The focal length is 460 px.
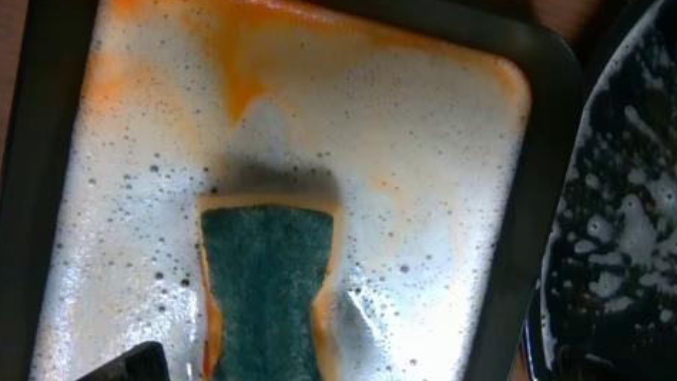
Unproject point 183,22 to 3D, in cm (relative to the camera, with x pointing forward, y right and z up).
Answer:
(17.9, -5.8, 6.3)

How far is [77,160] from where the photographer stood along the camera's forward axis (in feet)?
0.58

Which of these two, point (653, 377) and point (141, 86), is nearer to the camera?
point (141, 86)

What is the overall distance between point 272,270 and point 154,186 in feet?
0.19

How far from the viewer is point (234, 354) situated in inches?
6.69

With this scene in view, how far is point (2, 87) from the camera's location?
0.19 metres

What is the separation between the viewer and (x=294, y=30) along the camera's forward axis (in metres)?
0.18

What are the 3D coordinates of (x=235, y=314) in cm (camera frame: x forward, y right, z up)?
(16.9, -3.7, -4.5)

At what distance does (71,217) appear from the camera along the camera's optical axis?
7.09 inches

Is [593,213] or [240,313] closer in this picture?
[240,313]

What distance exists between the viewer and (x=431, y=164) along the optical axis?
0.19m

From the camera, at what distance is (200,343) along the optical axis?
189 mm

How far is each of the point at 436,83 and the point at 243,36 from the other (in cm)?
7.9

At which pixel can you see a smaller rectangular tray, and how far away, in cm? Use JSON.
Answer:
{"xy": [22, 233], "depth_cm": 17.9}

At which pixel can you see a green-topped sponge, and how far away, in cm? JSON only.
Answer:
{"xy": [267, 314], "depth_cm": 17.0}

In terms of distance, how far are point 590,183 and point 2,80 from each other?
0.820 feet

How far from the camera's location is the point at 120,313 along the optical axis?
0.609 feet

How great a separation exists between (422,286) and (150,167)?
11.9 cm
